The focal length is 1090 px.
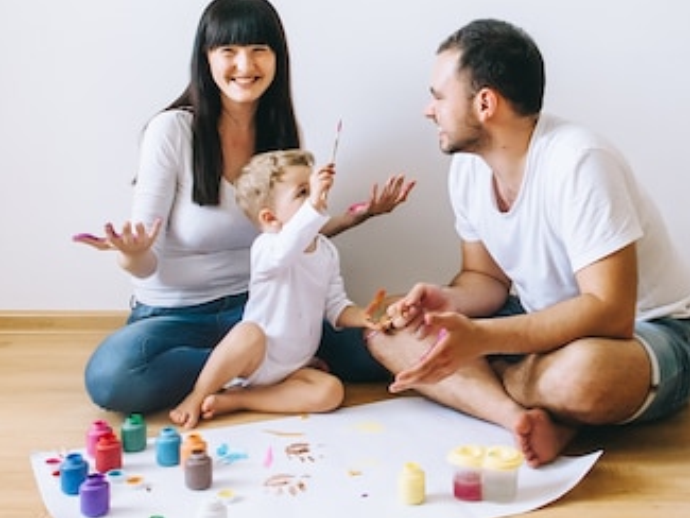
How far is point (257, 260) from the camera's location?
2086 millimetres

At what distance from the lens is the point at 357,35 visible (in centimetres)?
252

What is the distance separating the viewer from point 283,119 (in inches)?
90.1

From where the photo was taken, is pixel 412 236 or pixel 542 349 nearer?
pixel 542 349

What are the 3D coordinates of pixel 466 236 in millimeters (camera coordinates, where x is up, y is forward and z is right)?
(45, 2199, 244)

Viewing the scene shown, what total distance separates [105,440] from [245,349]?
0.36 meters

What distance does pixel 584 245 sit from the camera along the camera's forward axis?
179 centimetres

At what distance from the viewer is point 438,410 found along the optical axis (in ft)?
6.87

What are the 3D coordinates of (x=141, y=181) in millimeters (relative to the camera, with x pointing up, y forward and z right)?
(157, 2220, -412)

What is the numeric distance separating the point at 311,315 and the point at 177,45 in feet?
2.60

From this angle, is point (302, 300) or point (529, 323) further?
point (302, 300)

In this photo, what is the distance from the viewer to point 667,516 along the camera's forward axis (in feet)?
5.25

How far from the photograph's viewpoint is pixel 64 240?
266 centimetres

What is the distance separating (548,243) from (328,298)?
516 mm

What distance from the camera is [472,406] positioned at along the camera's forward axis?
200cm

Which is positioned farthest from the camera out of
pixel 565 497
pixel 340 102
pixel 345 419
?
pixel 340 102

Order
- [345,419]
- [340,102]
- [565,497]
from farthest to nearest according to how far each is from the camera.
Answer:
[340,102]
[345,419]
[565,497]

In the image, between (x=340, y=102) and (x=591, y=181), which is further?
(x=340, y=102)

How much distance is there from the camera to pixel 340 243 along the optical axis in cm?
264

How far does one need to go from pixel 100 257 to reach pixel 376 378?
787 mm

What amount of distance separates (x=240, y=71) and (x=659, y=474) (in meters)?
1.09

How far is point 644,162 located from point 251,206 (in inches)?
39.3

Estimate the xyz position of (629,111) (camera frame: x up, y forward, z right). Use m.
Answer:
(0.35, 2.54, 0.67)
